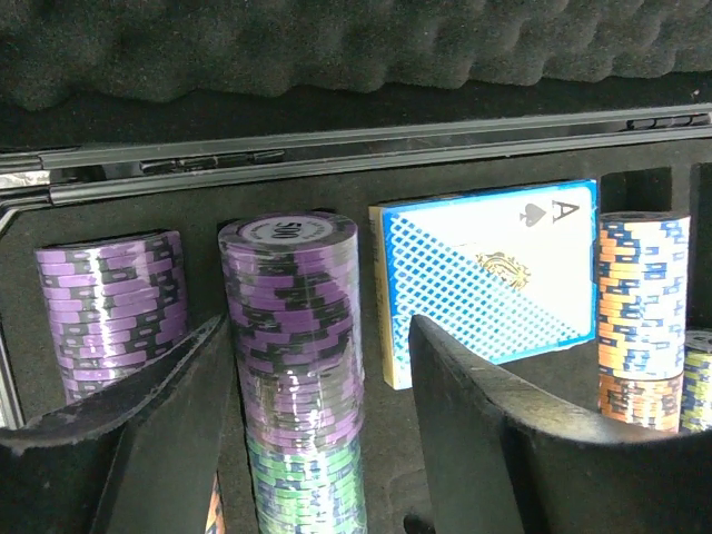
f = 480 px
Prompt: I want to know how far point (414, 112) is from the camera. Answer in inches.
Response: 6.4

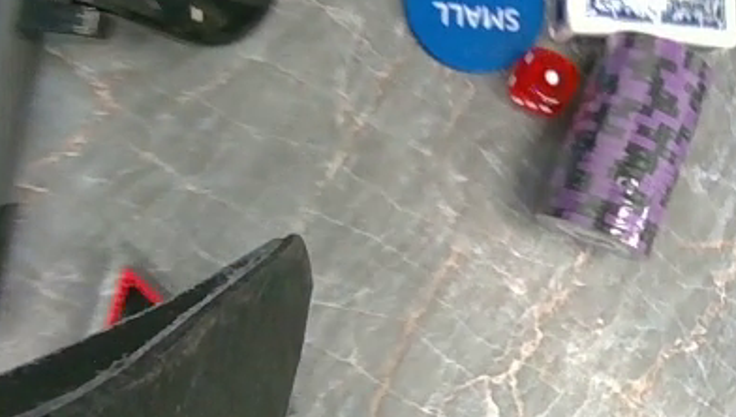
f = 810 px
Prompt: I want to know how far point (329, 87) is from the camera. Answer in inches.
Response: 10.4

